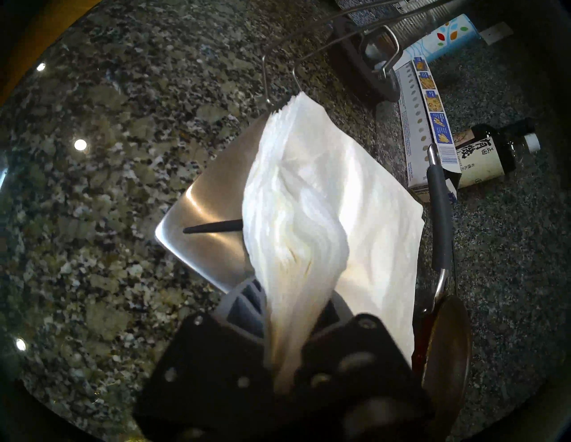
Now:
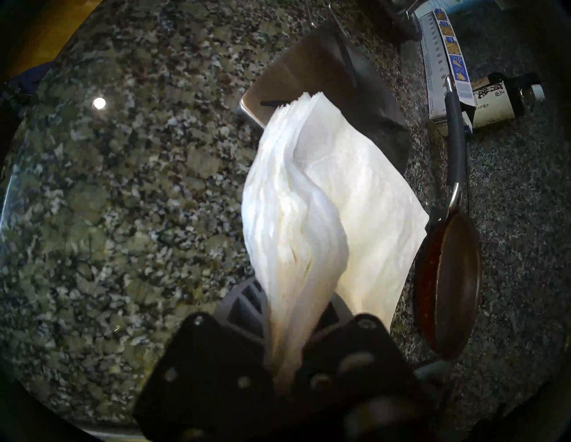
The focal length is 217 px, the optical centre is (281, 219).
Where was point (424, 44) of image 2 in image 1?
[401, 101]
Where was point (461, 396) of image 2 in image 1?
out of view
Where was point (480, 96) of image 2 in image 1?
[465, 156]
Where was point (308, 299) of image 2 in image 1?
moved
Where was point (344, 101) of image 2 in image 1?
hidden
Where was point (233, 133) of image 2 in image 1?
[148, 271]
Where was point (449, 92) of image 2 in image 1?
[432, 165]
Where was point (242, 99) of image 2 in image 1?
[158, 227]
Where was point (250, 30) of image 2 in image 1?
[183, 118]
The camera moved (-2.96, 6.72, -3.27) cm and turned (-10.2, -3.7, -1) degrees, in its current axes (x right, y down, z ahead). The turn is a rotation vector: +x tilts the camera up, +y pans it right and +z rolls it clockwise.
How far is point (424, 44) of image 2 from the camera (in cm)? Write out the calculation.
Same point in image 1: (401, 101)
Lens distortion: too large to triangulate
Depth ≈ 35.8 cm
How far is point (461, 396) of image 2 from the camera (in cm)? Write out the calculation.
Same point in image 1: out of view, so can't triangulate
Depth ≈ 29.9 cm
